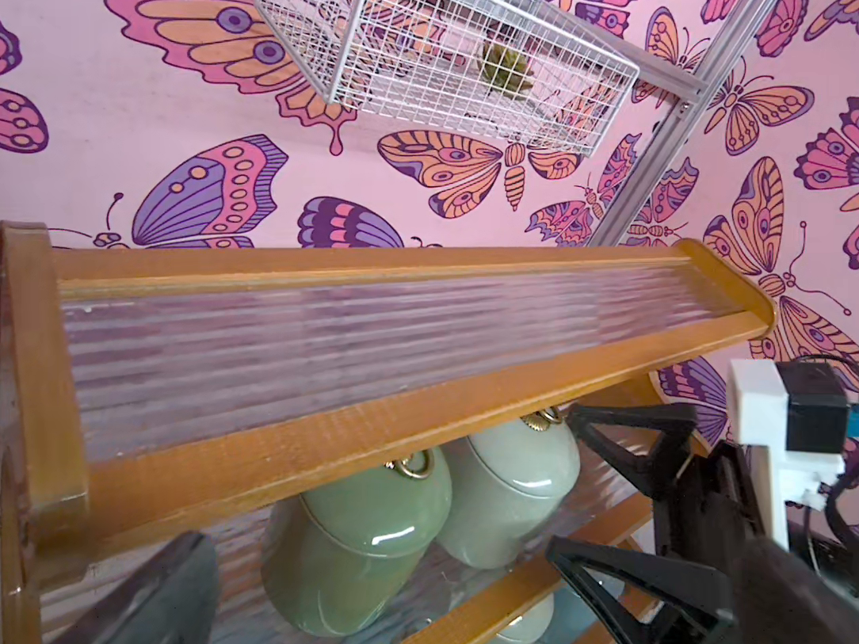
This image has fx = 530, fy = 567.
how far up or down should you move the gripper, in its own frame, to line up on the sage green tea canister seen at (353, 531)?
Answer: down: 4.0 inches
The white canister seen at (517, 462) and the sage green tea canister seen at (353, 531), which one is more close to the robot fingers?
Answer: the sage green tea canister
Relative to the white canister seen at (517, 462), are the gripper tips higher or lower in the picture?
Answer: lower
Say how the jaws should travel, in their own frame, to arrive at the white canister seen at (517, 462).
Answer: right: 0.8 inches, down: 5.1 inches and forward: 5.8 inches
